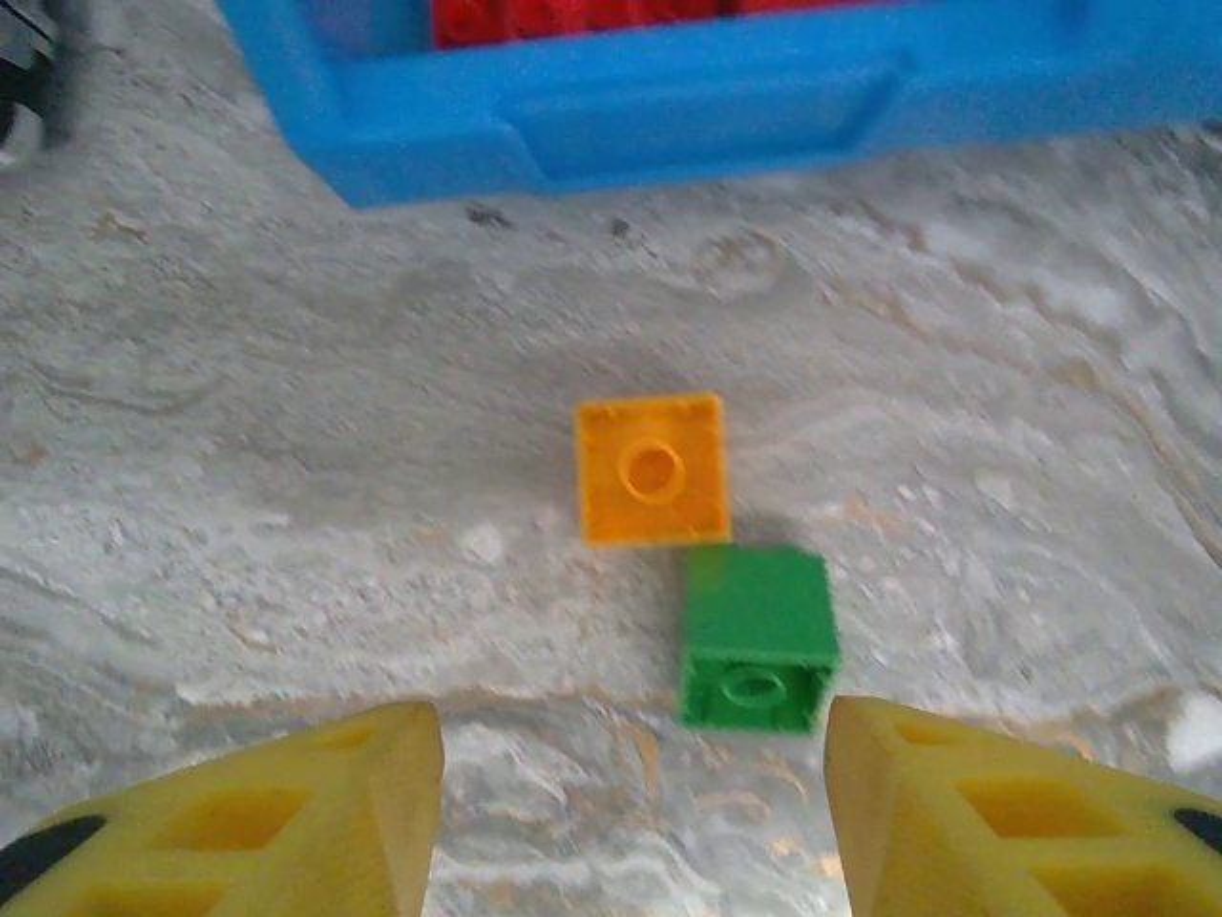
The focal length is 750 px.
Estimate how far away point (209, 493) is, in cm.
18.9
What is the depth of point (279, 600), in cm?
18.7
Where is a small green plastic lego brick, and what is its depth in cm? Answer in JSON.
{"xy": [760, 648], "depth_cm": 15.2}
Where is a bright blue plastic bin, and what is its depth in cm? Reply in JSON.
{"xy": [401, 123], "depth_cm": 13.3}
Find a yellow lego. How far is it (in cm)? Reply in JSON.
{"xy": [652, 453], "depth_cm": 16.5}
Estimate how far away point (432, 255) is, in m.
0.189
